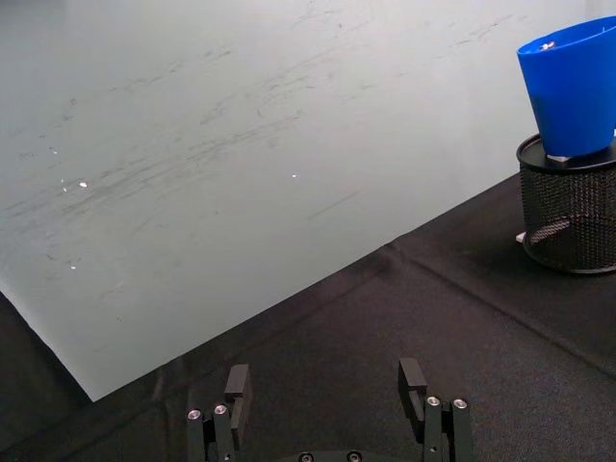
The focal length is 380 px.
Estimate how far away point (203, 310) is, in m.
0.726
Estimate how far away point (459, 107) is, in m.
0.788
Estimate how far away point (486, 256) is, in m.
0.374
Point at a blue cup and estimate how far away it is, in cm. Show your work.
Pixel: (568, 87)
Endpoints: (563, 27), (599, 151)
Apparent size = √((599 − 563)² + (151 − 27)²) = 129 px
Physical size ≈ 9.4 cm
Distance = focal length × physical size ÷ apparent size = 380 × 9.4 ÷ 129 = 27.7 cm
